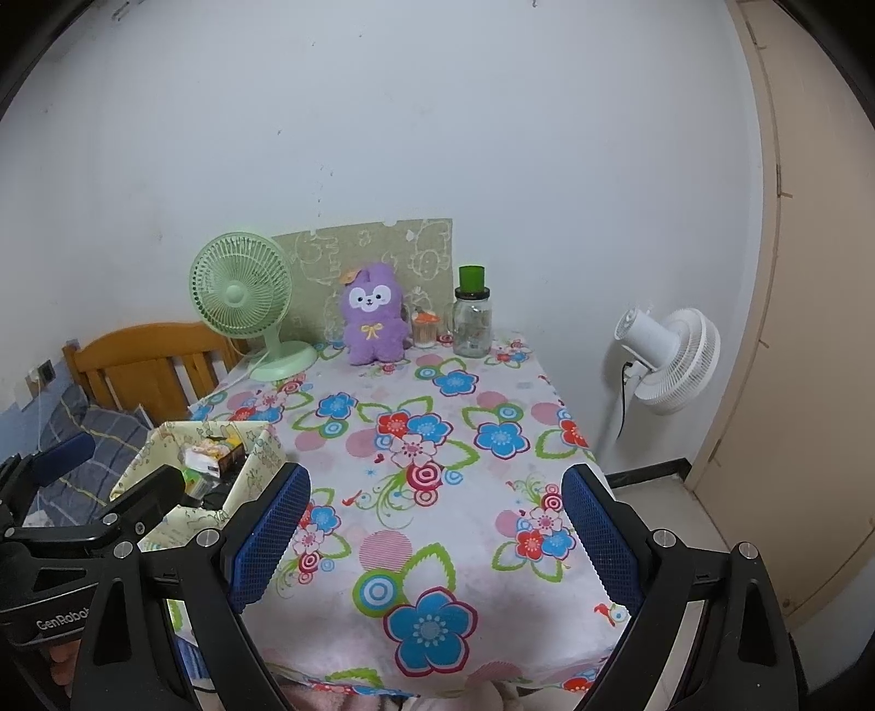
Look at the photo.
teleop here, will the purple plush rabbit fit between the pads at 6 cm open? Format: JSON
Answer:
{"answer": false}
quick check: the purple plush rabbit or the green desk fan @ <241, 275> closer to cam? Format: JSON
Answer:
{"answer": "green desk fan"}
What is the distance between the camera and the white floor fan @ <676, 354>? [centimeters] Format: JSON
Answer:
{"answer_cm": 65.5}
